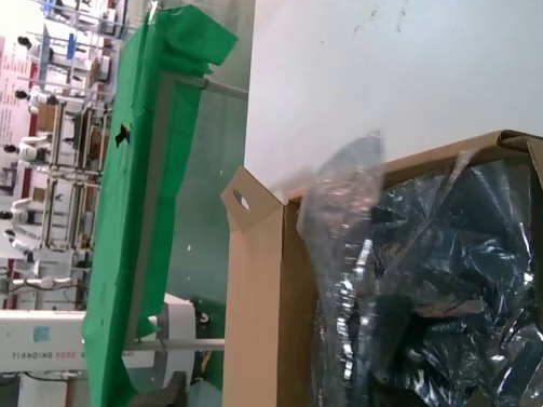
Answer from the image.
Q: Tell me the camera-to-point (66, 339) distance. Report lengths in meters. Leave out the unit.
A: 2.13
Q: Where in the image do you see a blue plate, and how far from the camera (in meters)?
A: Not found
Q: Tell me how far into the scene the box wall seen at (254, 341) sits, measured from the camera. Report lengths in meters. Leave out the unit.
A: 0.38
